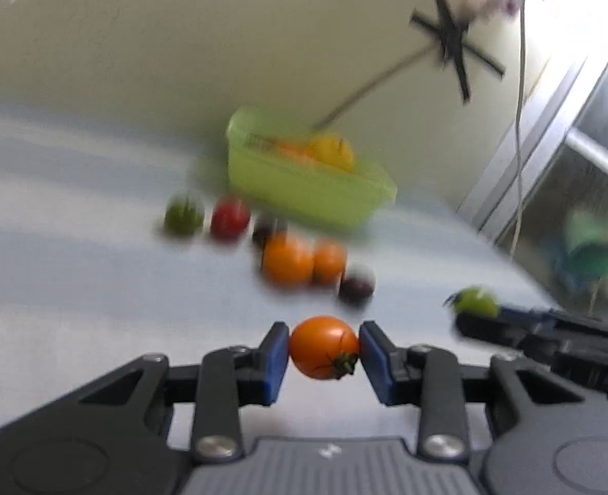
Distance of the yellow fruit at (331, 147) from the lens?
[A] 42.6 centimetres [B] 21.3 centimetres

[A]

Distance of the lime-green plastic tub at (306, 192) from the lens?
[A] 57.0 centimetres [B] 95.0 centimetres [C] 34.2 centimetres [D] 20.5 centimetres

[C]

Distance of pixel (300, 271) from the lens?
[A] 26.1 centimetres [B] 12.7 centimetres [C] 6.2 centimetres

[A]

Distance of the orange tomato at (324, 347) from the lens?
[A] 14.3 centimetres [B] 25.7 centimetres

[A]

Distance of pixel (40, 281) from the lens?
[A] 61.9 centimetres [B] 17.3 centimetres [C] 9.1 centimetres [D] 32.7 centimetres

[B]

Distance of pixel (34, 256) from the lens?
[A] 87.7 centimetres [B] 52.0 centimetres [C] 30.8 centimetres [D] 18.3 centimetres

[D]

